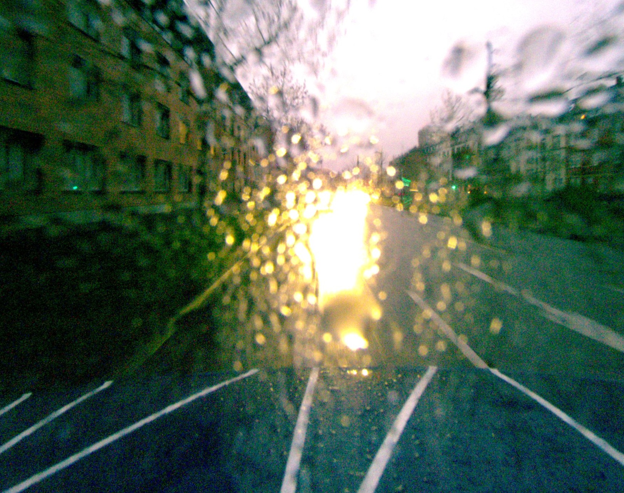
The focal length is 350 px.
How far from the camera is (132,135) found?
17.6 meters

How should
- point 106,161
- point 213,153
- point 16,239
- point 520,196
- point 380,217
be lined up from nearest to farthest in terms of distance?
1. point 16,239
2. point 106,161
3. point 380,217
4. point 213,153
5. point 520,196

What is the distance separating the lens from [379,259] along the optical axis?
28.6 ft

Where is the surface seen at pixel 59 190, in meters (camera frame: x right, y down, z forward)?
(-9.44, -2.10, 12.89)

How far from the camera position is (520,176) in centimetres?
6642

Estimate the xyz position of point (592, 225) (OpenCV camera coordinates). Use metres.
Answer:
(11.97, -0.91, 14.64)

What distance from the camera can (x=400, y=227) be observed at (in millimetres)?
15447

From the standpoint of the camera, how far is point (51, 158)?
12.3 meters

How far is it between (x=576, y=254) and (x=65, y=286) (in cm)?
1088

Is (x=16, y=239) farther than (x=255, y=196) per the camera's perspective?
No

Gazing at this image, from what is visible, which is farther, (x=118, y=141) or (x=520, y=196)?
(x=520, y=196)

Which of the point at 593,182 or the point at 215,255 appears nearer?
the point at 215,255

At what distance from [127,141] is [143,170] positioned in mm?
2392

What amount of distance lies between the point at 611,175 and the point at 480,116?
39.8 meters

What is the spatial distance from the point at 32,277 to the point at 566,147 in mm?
67906

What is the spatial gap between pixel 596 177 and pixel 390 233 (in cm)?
5226

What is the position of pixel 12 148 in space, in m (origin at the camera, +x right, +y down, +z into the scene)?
(-9.83, -3.22, 11.13)

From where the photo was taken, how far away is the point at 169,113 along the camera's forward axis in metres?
22.0

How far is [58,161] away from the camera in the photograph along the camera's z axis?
12.7m

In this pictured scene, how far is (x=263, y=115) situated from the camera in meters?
21.3

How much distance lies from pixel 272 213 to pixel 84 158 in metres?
10.6

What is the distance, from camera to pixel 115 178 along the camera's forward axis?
16.4 m

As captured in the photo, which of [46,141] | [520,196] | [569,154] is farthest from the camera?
[520,196]
